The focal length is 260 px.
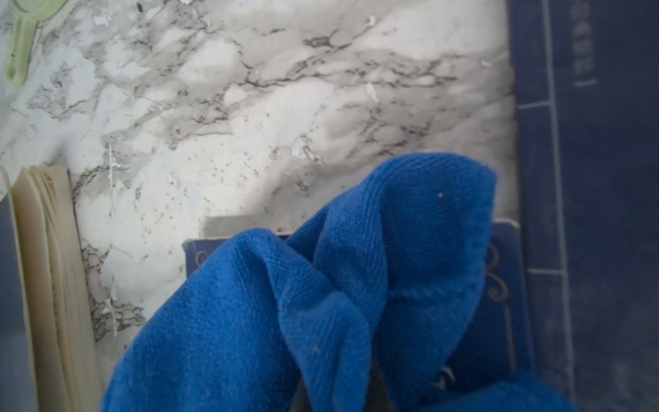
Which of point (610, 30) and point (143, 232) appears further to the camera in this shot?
point (143, 232)

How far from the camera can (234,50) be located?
0.140 meters

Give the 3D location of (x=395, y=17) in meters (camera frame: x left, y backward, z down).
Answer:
(-0.028, -0.107, -0.074)

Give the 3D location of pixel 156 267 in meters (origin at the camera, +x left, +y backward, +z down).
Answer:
(0.105, -0.161, 0.035)

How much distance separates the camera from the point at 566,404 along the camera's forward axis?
0.253ft

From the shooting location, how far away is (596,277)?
0.077 meters

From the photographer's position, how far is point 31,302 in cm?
17.2

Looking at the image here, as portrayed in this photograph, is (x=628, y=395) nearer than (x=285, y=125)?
Yes

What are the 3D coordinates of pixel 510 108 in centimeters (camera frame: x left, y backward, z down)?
(-6.4, -9.1, -3.3)

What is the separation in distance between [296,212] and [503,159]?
3.40 inches

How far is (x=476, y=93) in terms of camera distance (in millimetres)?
95

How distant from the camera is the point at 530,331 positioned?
0.263 ft

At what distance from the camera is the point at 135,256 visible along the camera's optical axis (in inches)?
6.64

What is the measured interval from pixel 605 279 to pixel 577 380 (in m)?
0.030

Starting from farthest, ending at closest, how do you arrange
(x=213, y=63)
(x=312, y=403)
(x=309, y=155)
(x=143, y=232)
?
1. (x=143, y=232)
2. (x=213, y=63)
3. (x=309, y=155)
4. (x=312, y=403)

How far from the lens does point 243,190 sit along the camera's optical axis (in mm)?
137

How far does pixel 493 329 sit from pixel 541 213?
37mm

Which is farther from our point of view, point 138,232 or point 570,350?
point 138,232

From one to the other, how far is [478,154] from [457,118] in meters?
0.015

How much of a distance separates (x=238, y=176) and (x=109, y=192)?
4.32 inches

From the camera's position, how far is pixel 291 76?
12.6 cm

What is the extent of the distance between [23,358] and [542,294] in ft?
0.902

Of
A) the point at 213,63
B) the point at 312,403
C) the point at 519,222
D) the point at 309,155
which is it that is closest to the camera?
the point at 312,403
